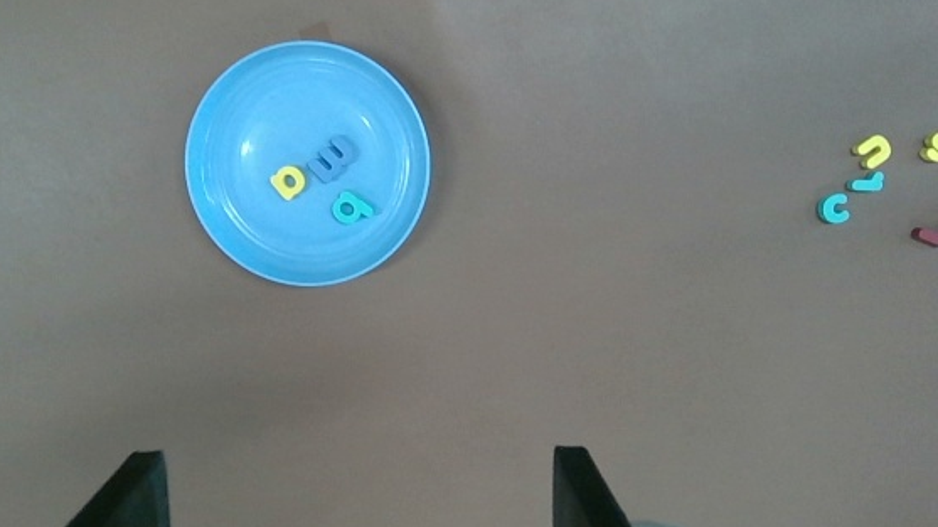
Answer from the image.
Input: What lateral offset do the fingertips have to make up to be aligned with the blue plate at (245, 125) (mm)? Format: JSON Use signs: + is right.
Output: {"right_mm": -122}
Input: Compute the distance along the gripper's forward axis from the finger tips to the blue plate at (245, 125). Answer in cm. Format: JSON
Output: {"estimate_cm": 38.4}
